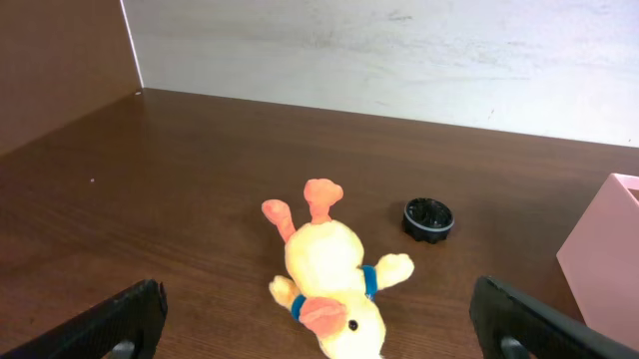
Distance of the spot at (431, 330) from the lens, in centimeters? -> 26.0cm
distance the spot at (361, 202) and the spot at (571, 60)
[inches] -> 16.0in
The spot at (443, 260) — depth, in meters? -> 0.322m
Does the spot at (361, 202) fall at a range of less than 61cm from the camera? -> yes
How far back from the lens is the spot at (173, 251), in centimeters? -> 32.2cm
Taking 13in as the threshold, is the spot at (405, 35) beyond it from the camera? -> yes
